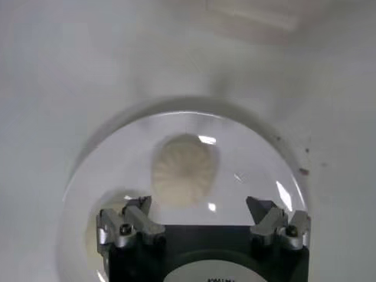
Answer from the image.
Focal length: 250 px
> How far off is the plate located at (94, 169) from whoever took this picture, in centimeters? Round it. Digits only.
31
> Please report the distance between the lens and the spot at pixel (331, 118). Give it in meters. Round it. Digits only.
0.35
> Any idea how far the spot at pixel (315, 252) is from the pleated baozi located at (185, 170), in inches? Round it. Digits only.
8
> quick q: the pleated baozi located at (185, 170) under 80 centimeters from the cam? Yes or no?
Yes
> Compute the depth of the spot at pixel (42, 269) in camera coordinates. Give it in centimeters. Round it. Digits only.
32
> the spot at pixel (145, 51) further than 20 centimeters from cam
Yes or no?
Yes
